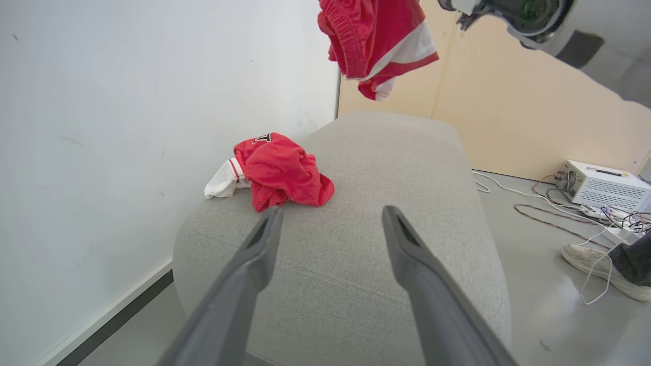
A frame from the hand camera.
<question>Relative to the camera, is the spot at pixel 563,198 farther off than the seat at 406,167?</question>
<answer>yes</answer>
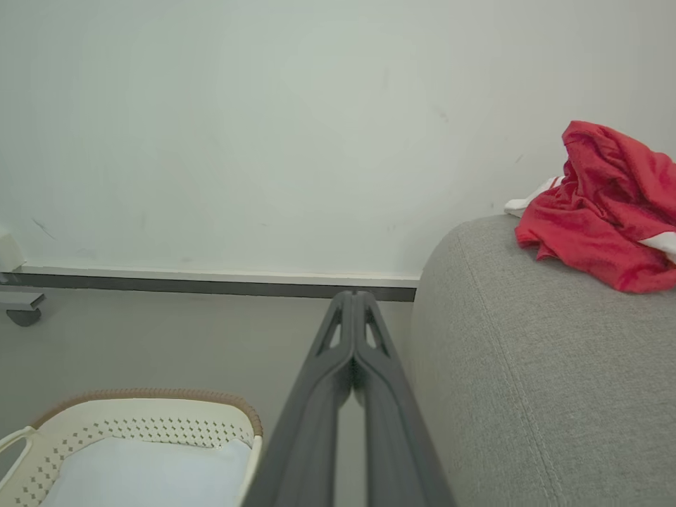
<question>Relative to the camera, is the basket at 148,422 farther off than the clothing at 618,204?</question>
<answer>yes</answer>
